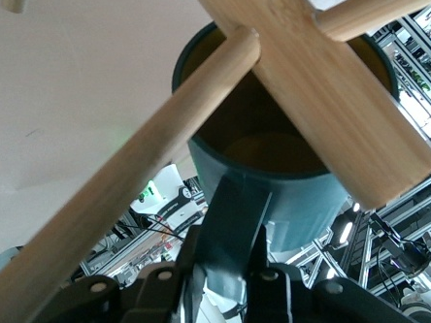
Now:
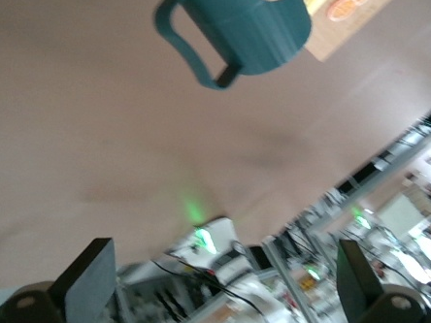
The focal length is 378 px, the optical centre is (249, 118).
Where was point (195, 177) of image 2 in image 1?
hidden
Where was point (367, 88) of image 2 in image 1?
hidden
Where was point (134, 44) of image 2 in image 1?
[56, 27]
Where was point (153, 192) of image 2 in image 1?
[93, 162]
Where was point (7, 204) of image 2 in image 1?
out of view
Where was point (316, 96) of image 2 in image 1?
hidden
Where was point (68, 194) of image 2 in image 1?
out of view
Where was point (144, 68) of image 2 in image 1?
[72, 51]
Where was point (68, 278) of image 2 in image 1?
on the gripper
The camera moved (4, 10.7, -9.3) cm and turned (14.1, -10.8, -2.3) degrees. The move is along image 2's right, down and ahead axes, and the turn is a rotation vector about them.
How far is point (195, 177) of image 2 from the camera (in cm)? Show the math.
In image 1: hidden, so can't triangulate
Estimated depth ≈ 95.9 cm
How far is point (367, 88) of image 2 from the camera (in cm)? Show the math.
In image 1: hidden, so can't triangulate
Estimated depth ≈ 110.4 cm
